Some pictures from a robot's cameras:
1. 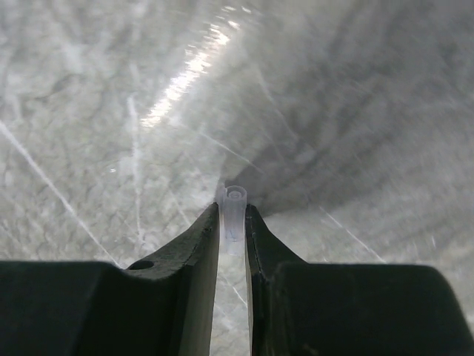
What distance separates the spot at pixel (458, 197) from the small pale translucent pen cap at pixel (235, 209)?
4 inches
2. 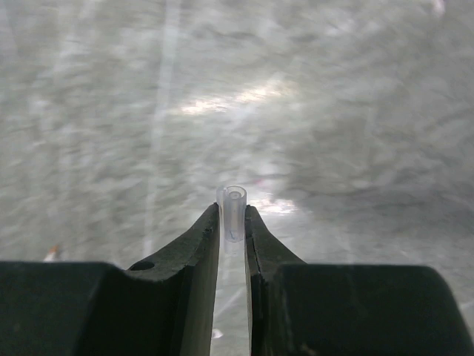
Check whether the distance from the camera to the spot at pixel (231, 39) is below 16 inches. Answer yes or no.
yes
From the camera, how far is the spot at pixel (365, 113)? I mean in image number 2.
6 inches
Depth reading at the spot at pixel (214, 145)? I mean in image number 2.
8 inches
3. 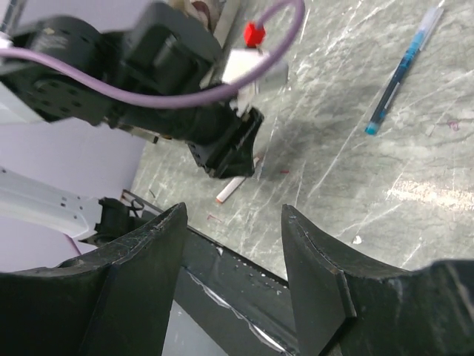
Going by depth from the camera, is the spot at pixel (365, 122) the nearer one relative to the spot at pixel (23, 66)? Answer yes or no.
no
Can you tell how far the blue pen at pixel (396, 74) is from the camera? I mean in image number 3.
12 inches
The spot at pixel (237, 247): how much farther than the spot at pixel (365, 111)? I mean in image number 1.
2 inches
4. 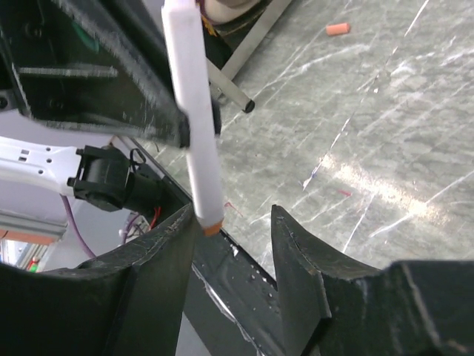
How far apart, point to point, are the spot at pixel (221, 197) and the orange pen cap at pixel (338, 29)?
15 inches
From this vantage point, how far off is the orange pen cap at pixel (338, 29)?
16 inches
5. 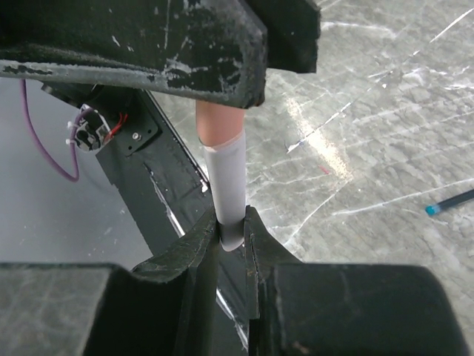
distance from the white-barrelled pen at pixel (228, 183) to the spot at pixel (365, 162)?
11 inches
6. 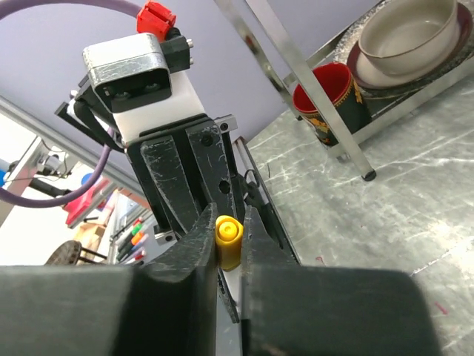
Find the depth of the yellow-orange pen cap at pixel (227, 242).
4 inches
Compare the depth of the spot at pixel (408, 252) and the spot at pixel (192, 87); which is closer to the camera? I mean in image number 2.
the spot at pixel (408, 252)
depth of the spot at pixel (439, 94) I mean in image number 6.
19 inches
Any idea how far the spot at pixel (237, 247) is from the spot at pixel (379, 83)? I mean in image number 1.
4 inches
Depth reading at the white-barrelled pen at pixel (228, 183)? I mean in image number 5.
5 inches
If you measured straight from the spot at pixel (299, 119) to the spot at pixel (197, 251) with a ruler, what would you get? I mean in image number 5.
13 inches
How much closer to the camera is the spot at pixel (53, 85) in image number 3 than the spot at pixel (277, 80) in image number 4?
9 inches
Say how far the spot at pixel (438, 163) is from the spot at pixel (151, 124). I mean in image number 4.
11 inches
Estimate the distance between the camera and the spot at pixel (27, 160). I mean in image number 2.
12 inches
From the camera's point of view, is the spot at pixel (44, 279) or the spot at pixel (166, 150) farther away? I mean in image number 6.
the spot at pixel (166, 150)
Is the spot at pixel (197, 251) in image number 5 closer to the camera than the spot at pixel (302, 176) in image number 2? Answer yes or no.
yes
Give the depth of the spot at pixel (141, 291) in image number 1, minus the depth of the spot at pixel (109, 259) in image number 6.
-34 inches
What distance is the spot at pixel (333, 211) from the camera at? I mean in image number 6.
20 inches
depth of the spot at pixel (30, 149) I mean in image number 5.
21 inches
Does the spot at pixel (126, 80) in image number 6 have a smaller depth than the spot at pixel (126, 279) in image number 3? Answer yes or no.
no
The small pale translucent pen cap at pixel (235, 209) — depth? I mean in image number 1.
6 inches
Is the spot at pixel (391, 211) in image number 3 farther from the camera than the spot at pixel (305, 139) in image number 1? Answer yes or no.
yes
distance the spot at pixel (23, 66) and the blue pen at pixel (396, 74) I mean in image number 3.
13 inches
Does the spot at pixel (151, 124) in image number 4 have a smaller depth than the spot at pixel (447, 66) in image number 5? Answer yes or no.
yes
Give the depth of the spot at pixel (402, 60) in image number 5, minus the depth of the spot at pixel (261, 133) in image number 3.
-4 inches
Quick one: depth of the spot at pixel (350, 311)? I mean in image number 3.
2 inches
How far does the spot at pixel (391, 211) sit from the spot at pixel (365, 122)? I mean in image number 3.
4 inches
